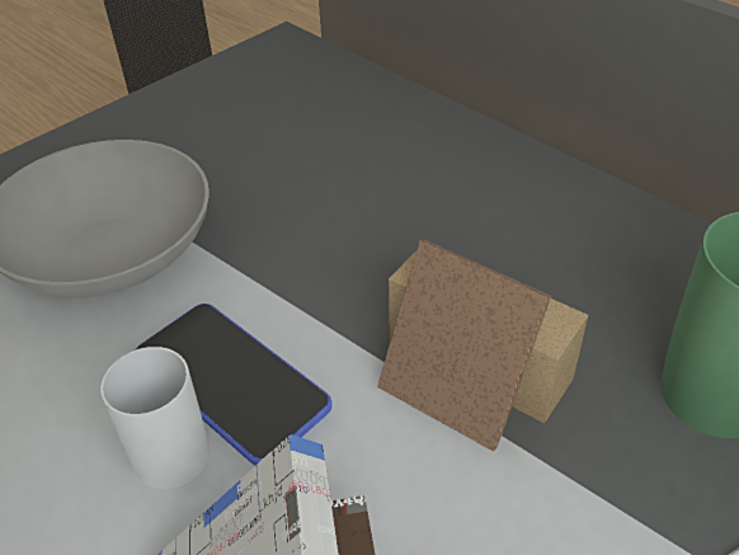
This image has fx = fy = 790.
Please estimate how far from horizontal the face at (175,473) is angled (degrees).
89
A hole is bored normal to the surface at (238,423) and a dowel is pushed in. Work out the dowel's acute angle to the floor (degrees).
90
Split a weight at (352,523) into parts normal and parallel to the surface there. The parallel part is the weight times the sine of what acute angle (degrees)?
0
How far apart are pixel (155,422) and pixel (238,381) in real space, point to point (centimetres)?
10.1
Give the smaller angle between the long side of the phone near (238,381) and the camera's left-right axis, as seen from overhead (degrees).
43
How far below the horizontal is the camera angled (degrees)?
45
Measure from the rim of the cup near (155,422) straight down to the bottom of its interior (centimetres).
7.3
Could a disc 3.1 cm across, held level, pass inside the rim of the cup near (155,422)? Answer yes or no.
Yes
